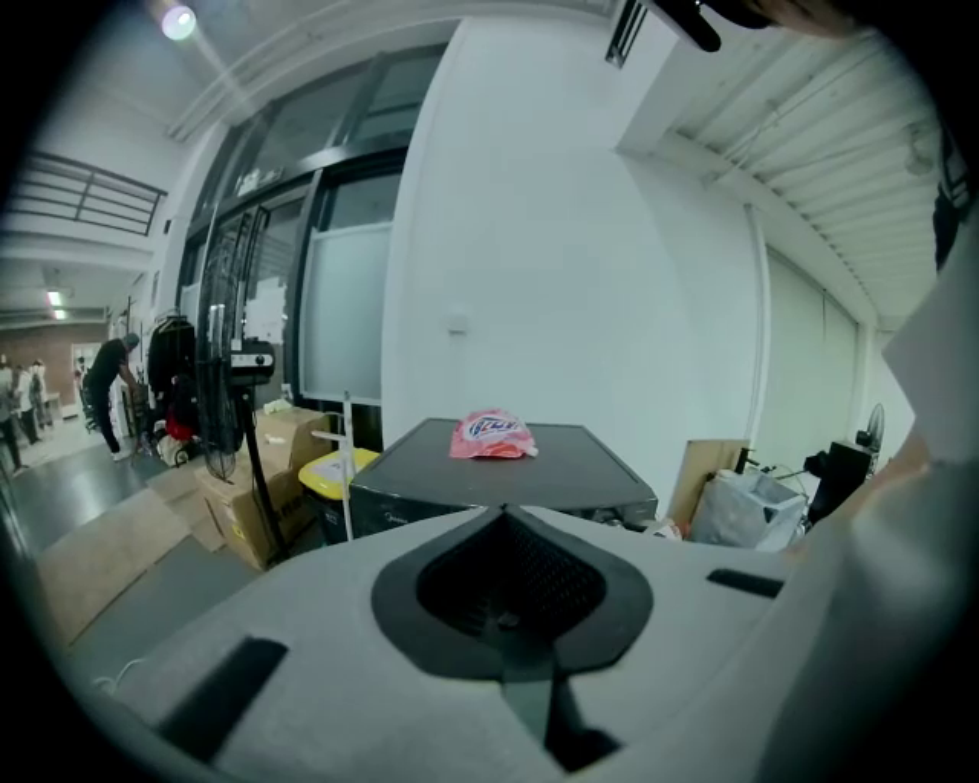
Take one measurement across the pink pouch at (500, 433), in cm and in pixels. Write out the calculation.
Actual span ≈ 20.8 cm
Opposite edges: (453, 433), (530, 433)
Span in the image = 530 − 453 = 77 px
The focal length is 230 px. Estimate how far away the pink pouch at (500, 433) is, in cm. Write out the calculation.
Depth = focal length × actual span ÷ span in the image = 230 × 20.8 ÷ 77 = 62.1 cm
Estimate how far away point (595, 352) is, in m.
1.039
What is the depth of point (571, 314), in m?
1.015
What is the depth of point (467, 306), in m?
1.021
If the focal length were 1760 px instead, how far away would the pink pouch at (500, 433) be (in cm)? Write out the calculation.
Depth = focal length × actual span ÷ span in the image = 1760 × 20.8 ÷ 77 = 475.4 cm
